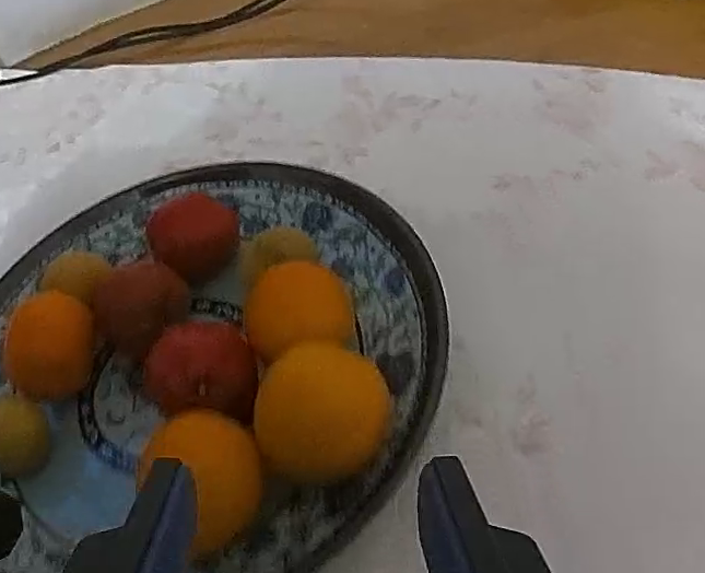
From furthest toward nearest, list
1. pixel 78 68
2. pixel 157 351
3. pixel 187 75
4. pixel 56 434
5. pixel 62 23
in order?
pixel 62 23 > pixel 78 68 > pixel 187 75 > pixel 56 434 > pixel 157 351

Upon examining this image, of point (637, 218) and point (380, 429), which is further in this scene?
point (637, 218)

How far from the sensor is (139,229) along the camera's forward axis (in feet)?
0.84

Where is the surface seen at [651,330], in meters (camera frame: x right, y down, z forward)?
(0.091, 0.013, 0.190)

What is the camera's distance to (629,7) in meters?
0.33

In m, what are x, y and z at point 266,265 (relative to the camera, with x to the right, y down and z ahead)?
(-0.027, -0.007, 0.209)

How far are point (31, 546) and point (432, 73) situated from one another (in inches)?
10.35

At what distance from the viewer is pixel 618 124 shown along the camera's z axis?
25.8 cm

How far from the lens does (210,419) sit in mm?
162

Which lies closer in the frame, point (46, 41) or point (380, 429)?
point (380, 429)

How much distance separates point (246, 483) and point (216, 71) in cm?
27.5

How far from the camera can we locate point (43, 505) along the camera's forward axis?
0.18 m

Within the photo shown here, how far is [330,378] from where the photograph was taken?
0.16m

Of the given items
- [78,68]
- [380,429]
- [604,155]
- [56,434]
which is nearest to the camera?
[380,429]

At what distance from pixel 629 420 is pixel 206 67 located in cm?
30.2

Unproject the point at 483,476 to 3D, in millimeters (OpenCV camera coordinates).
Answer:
(35, 50, 173)

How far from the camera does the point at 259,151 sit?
291 millimetres

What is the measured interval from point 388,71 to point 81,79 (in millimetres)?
210

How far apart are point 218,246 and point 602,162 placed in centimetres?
14.7

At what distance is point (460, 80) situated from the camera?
0.30 m

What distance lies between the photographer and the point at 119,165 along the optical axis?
31.1 cm

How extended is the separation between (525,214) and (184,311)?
0.12m

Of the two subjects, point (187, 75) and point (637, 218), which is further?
point (187, 75)
